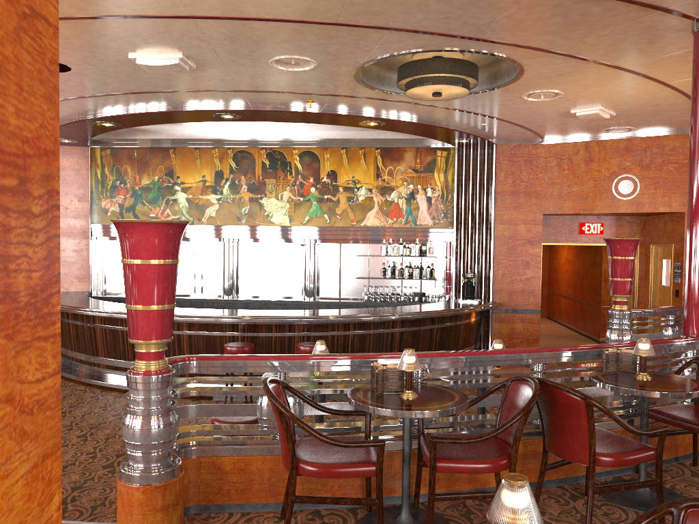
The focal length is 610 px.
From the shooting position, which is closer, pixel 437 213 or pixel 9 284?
pixel 9 284

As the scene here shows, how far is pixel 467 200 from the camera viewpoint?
987 cm

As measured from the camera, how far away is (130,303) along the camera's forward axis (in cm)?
300

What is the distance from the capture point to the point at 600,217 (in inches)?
378

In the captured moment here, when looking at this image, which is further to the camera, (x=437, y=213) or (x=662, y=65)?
(x=437, y=213)

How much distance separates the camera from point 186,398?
766cm

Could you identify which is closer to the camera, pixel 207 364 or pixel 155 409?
pixel 155 409

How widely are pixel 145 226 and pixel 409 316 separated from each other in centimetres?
519

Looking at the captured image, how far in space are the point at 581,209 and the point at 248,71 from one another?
578 cm

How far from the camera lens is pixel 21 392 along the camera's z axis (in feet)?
2.94

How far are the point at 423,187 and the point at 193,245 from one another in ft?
13.5

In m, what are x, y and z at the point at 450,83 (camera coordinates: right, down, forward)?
(0.96, -1.77, 5.72)

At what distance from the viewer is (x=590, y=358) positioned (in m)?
3.96

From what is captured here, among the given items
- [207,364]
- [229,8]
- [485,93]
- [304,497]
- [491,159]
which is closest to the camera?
[304,497]

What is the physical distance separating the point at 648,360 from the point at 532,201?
5766 mm

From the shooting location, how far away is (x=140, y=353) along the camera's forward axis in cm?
304

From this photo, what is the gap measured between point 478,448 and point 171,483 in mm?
1592

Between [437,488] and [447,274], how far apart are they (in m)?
6.71

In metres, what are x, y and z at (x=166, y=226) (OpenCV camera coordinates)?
(-0.89, -0.21, 2.96)

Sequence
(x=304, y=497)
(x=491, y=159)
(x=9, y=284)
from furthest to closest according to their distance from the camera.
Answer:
(x=491, y=159), (x=304, y=497), (x=9, y=284)

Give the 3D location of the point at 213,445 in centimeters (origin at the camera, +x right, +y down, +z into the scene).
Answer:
(-77, 99, 341)

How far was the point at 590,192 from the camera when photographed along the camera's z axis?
9.26 metres

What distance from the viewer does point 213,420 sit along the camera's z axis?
3.99m
